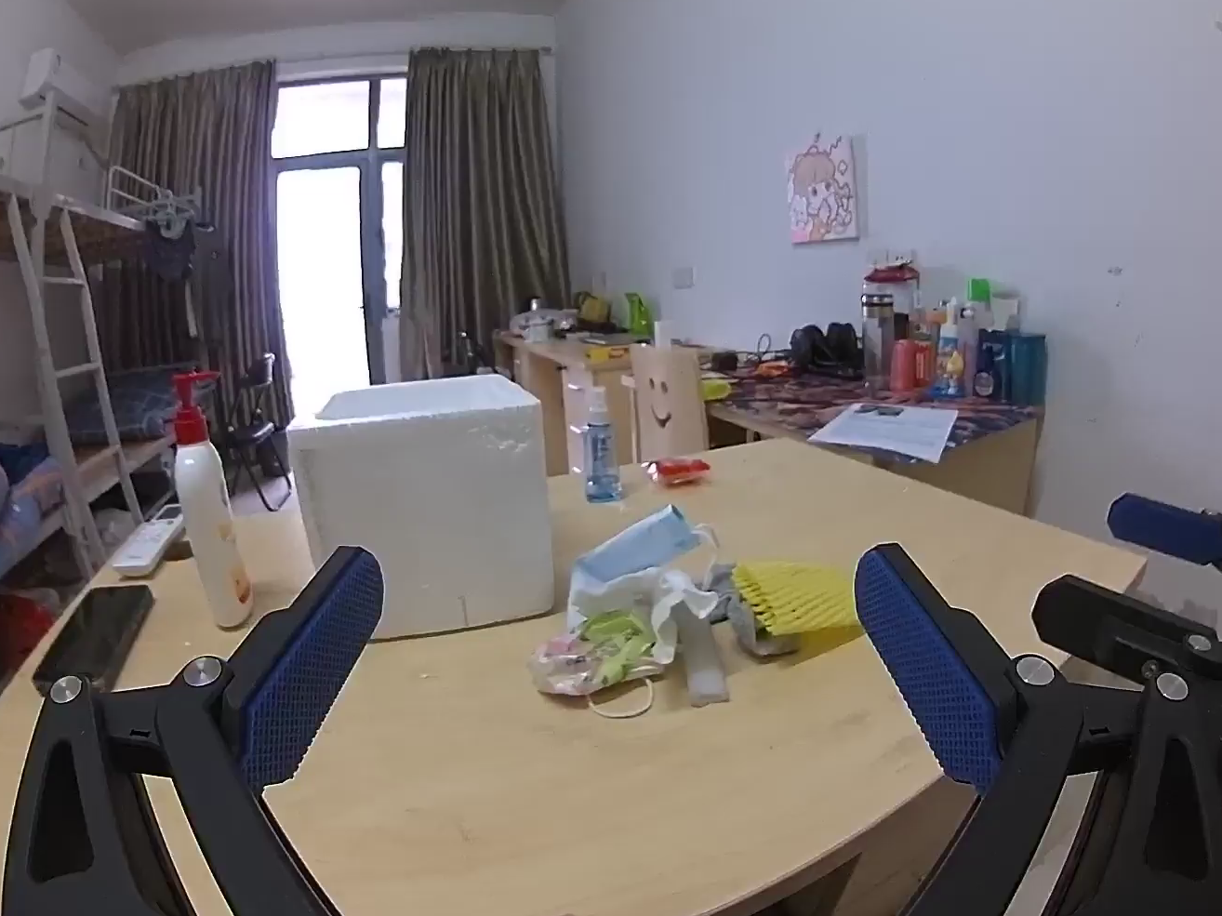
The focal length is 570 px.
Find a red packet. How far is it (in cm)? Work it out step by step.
Position in the image: (678, 471)
Edges: (651, 474), (709, 470)
Apparent span = sqrt((709 - 651)^2 + (474 - 470)^2) = 58 px
Physical span: about 6.9 cm
Distance from the camera = focal length * physical span / apparent span = 570 * 6.9 / 58 = 67.8 cm
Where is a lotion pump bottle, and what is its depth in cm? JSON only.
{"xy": [209, 515], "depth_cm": 34.0}
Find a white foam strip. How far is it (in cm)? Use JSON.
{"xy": [703, 664], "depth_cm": 32.4}
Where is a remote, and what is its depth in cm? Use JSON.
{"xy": [147, 541], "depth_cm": 43.5}
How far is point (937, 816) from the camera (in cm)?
20.9
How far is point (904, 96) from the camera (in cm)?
120.1
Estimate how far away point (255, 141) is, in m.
3.057
